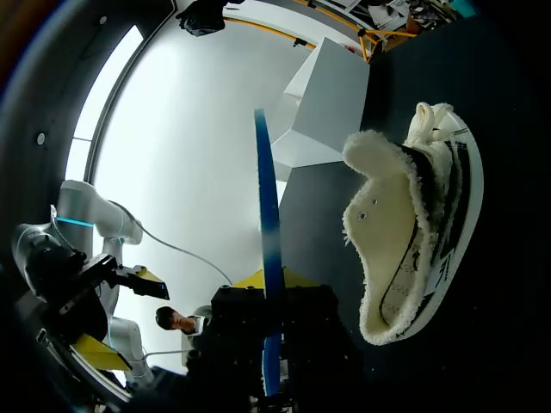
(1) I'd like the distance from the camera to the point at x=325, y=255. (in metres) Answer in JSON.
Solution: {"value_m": 0.33}
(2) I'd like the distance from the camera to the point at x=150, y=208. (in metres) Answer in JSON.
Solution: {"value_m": 1.37}
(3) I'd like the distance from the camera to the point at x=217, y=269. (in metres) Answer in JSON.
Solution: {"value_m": 1.55}
